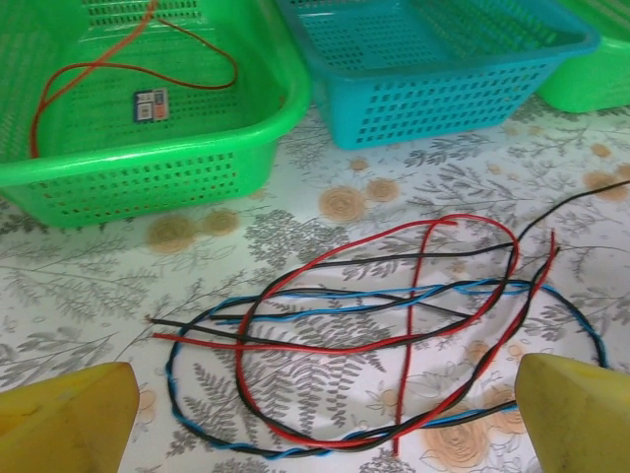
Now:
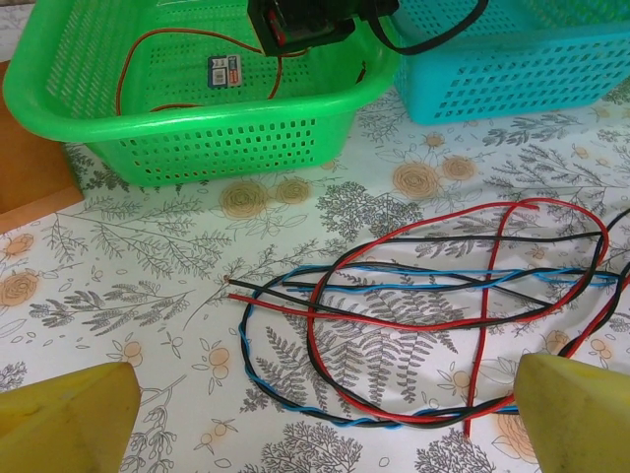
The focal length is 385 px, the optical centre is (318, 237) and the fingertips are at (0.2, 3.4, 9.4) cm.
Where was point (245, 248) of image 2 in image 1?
[172, 284]
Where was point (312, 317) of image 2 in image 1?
[241, 350]
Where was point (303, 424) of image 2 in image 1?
[233, 461]
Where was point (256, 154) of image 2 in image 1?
[182, 188]
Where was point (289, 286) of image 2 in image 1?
[218, 319]
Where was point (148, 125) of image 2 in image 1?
[69, 166]
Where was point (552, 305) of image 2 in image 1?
[472, 316]
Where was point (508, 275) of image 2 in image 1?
[431, 290]
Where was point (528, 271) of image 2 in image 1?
[449, 285]
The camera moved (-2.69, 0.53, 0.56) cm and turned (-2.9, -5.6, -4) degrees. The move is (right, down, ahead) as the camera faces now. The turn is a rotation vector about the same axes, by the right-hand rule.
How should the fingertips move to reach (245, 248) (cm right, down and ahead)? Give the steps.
In image 1: (172, 284)
Lens distortion: small
Corrected for the turn = (172, 284) rotated by (2.9, 5.6, 4) degrees = (212, 255)
Parallax in x = 212 - 245 = -33 px
Pixels from centre = 212 - 318 = -106 px
Depth = (focal length * move right - pixels from centre * move ahead) / parallax = (385 * (-2.69) - (-106) * 0.56) / (-33) = (-1035.65 - (-59.36)) / (-33) = -976.29 / (-33) = 29.6 cm
Right of the camera = (x - centre x) * depth / focal length = (245 - 318) * 29.6 / 385 = -5.6 cm
Down from the camera = (y - centre y) * depth / focal length = (248 - 237) * 29.6 / 385 = 0.8 cm
Offset = (right, down, depth) - fingertips = (-5.6, 0.8, 29.6) - (0.2, 3.4, 9.4) = (-5.8, -2.6, 20.2) cm
Would the fingertips close on that exact spot? no
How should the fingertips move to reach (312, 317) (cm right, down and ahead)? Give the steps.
In image 1: (241, 350)
Lens distortion: small
Corrected for the turn = (241, 350) rotated by (2.9, 5.6, 4) degrees = (273, 323)
Parallax in x = 273 - 312 = -39 px
Pixels from centre = 273 - 318 = -45 px
Depth = (focal length * move right - pixels from centre * move ahead) / parallax = (385 * (-2.69) - (-45) * 0.56) / (-39) = (-1035.65 - (-25.2)) / (-39) = -1010.45 / (-39) = 25.9 cm
Right of the camera = (x - centre x) * depth / focal length = (312 - 318) * 25.9 / 385 = -0.4 cm
Down from the camera = (y - centre y) * depth / focal length = (317 - 237) * 25.9 / 385 = 5.4 cm
Offset = (right, down, depth) - fingertips = (-0.4, 5.4, 25.9) - (0.2, 3.4, 9.4) = (-0.6, 2.0, 16.5) cm
Would the fingertips close on that exact spot? no
